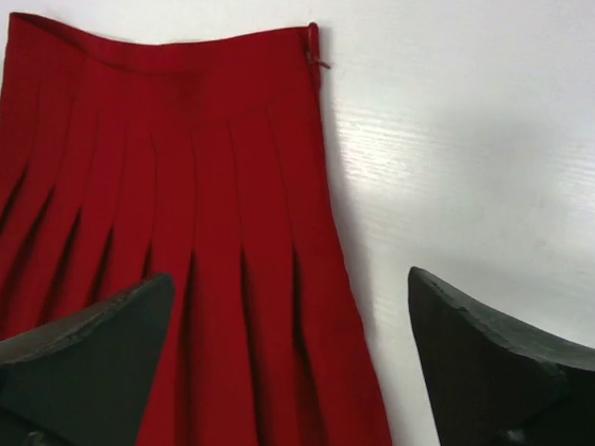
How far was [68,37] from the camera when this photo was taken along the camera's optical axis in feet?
1.366

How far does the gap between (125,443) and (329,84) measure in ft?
0.815

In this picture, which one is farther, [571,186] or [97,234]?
[97,234]

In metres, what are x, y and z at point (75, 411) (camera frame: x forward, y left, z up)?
(0.087, 0.046, -0.039)

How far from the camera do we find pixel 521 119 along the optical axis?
23.7 cm

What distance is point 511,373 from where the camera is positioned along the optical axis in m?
0.073

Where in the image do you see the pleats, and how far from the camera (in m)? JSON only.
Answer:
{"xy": [174, 234], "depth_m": 0.363}

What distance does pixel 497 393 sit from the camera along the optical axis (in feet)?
0.258

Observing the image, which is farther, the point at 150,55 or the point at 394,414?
the point at 150,55

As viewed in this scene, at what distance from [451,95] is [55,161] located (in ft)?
1.293

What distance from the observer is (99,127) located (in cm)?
40.3

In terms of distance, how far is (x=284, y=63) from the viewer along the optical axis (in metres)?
0.302

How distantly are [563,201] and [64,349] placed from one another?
0.246 m

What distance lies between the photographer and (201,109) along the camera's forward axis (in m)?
0.343

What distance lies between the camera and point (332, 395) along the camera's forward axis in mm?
293

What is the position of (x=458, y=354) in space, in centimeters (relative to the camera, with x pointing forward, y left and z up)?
(9.9, -3.9, -3.1)

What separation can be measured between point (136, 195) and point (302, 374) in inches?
8.52

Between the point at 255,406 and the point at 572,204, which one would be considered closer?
the point at 572,204
